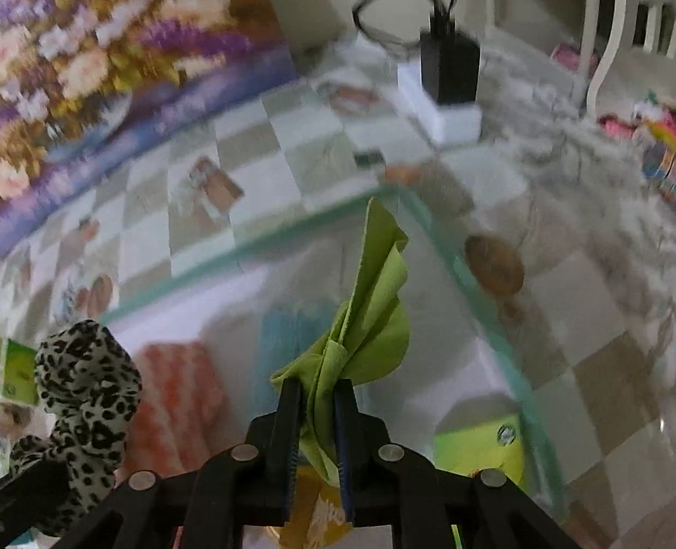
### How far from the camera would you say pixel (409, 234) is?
Approx. 0.23 m.

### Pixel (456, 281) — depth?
Approx. 0.21 m.

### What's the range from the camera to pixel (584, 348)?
Approx. 0.17 m.

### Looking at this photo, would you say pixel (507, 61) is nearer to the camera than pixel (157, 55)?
No.

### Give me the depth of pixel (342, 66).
Approx. 0.37 m.

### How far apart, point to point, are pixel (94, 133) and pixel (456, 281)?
Approx. 0.46 m.

